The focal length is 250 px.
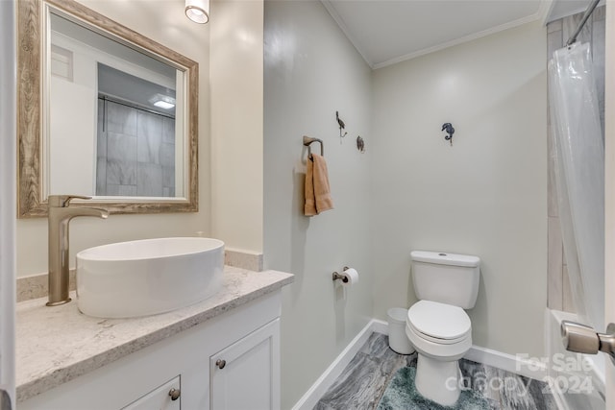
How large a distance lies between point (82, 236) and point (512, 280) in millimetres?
2438

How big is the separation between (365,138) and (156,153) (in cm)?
162

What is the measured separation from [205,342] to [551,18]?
8.59ft

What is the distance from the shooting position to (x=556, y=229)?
1.62 metres

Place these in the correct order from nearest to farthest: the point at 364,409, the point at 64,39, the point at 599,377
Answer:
the point at 64,39 < the point at 599,377 < the point at 364,409

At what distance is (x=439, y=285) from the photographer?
1837 millimetres

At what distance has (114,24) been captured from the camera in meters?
0.99

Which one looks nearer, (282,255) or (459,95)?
(282,255)

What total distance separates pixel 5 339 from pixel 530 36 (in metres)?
2.64

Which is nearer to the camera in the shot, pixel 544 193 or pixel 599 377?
pixel 599 377

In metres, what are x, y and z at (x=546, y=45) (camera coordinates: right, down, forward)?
(1.57, -1.05, 1.67)

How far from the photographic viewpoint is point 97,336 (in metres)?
0.62

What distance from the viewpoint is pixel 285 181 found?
1.29 metres

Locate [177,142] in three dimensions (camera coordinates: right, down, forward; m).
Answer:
(-0.62, -0.30, 1.21)

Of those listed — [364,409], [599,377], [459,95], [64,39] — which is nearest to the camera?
[64,39]

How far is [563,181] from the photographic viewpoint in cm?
145

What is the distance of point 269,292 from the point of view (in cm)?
101

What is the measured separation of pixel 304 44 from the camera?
1431 mm

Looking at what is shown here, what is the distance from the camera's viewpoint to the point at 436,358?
1.41 meters

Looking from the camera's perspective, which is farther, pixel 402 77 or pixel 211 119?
pixel 402 77

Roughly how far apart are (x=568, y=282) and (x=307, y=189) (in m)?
1.73

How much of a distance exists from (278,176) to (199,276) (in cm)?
61

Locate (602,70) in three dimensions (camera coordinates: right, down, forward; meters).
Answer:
(1.50, -0.68, 1.29)
